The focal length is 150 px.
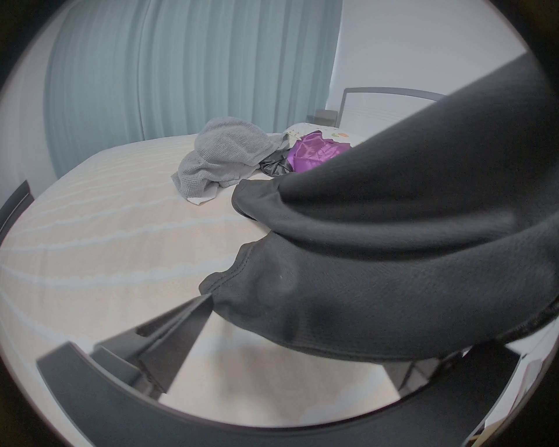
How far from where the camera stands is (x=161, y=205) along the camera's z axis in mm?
212

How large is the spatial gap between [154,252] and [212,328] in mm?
115

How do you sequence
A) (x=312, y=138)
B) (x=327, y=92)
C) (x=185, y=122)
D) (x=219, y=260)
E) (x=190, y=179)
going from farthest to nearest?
(x=327, y=92)
(x=185, y=122)
(x=312, y=138)
(x=190, y=179)
(x=219, y=260)

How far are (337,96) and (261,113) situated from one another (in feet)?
2.28

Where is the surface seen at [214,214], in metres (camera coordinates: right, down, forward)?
(-0.096, -0.013, 0.212)

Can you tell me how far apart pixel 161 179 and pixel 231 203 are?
205 millimetres

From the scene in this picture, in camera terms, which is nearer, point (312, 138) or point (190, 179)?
point (190, 179)

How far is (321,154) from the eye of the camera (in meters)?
0.29

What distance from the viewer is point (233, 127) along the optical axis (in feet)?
0.92

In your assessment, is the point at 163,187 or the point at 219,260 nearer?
the point at 219,260

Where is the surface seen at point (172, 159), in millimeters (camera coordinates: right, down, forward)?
(-338, -202, 394)

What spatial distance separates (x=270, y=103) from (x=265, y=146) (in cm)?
118.2

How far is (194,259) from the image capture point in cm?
14.8

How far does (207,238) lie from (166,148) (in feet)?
2.09

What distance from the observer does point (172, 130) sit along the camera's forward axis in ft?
3.30

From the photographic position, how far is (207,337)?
9.5cm

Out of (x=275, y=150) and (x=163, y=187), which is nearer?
(x=163, y=187)

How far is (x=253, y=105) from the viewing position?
1083 mm

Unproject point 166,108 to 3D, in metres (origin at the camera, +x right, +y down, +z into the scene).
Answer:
(-0.936, -0.960, 0.870)

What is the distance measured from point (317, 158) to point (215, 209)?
225mm

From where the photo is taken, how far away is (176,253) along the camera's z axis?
0.15 m

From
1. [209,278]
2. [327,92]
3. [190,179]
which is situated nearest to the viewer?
[209,278]

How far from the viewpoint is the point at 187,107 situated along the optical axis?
0.93 m
